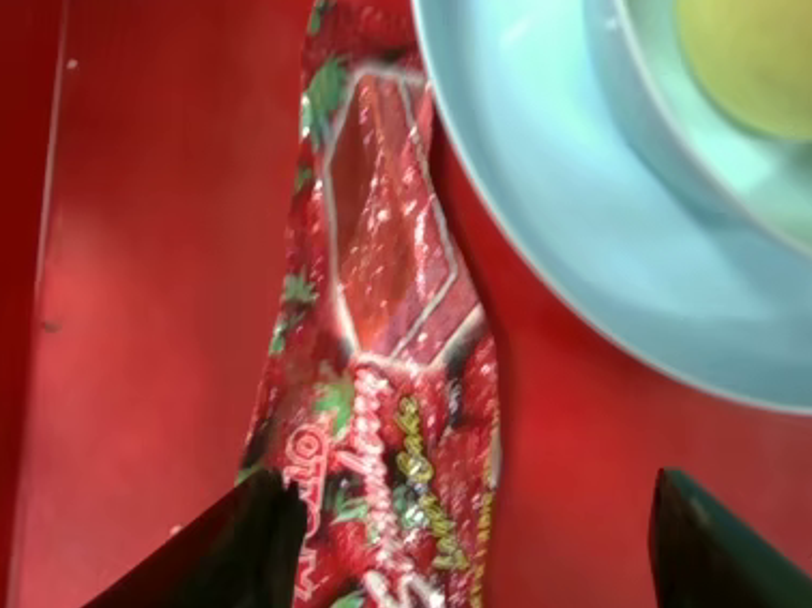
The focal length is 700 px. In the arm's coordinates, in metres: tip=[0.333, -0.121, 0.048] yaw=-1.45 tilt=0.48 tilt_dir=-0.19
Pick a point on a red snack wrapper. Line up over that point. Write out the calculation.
Red snack wrapper: at (377, 409)
Where the gripper would land: (432, 413)
Offset right in the picture ≈ -0.011 m
Offset up in the picture ≈ 0.001 m
Picture right, in the arm's axes = (cos(yaw), sin(yaw)) = (cos(-1.45), sin(-1.45)) = (0.121, -0.993)
Picture up, in the arm's axes = (-sin(yaw), cos(yaw)) = (0.993, 0.121)
Move = offset right × picture right + offset up × picture up = -0.011 × (0.121, -0.993) + 0.001 × (0.993, 0.121) = (0.000, 0.011) m
New position = tip + move = (0.333, -0.121) + (0.000, 0.011) = (0.333, -0.110) m
Distance to move = √(0.000² + 0.011²) = 0.011 m
Lined up before moving (within 0.02 m)? 0.011 < 0.02, so yes
